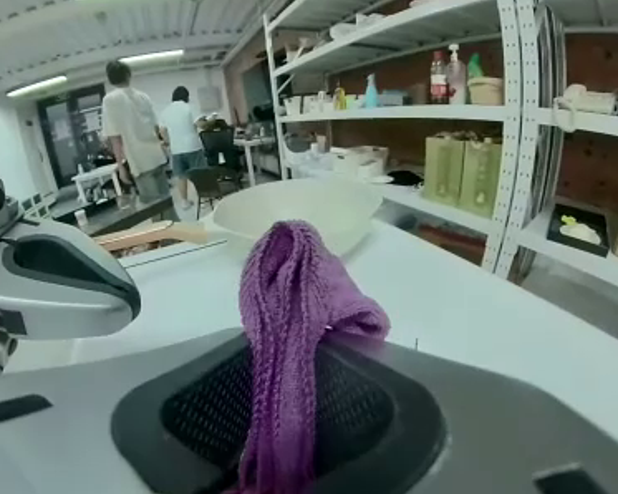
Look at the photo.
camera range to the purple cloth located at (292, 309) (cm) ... 9.7
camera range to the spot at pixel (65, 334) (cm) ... 10.1
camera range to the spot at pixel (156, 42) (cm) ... 304.9
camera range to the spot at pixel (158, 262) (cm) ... 45.4
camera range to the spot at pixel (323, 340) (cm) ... 9.7
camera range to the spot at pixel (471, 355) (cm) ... 25.0
